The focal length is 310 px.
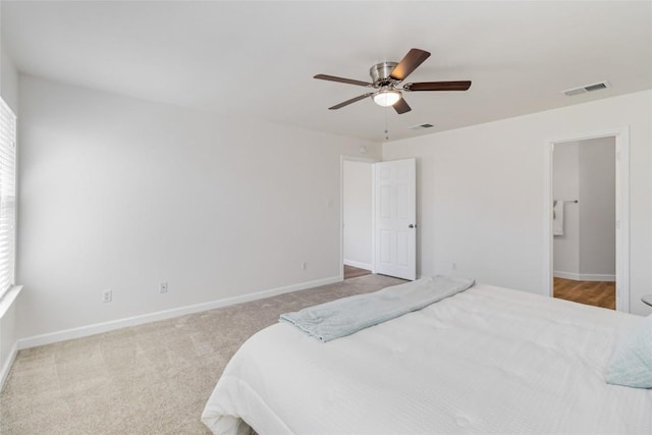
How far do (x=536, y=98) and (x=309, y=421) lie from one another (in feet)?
12.5

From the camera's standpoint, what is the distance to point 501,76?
2783 millimetres

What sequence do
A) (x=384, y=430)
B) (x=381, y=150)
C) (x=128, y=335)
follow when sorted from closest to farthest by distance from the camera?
(x=384, y=430) < (x=128, y=335) < (x=381, y=150)

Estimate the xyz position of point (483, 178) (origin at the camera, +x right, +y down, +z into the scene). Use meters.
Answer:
(2.23, -0.55, 4.41)

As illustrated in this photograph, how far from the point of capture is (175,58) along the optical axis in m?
2.41

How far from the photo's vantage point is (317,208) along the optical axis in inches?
190

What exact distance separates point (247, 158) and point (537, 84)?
3294 millimetres

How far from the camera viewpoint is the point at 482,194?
4.43 metres

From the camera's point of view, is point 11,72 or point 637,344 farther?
point 11,72

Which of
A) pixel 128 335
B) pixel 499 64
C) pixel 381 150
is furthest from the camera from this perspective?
pixel 381 150

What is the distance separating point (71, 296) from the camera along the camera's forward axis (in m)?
2.98

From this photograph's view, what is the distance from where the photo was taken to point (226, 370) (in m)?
1.59

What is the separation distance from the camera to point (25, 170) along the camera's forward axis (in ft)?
9.02

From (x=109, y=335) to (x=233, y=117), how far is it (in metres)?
2.77

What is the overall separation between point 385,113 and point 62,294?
154 inches

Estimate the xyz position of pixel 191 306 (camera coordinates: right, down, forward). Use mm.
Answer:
(-1591, 1044, 3658)

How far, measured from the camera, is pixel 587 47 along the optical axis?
227 centimetres

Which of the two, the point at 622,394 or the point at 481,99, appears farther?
the point at 481,99

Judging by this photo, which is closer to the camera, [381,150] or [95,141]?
[95,141]

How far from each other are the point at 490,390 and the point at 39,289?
363 centimetres

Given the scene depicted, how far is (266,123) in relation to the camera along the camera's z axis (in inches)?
167

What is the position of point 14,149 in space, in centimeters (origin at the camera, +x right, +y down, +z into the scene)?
(-262, -58, 262)

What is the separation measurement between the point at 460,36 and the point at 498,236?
302 cm
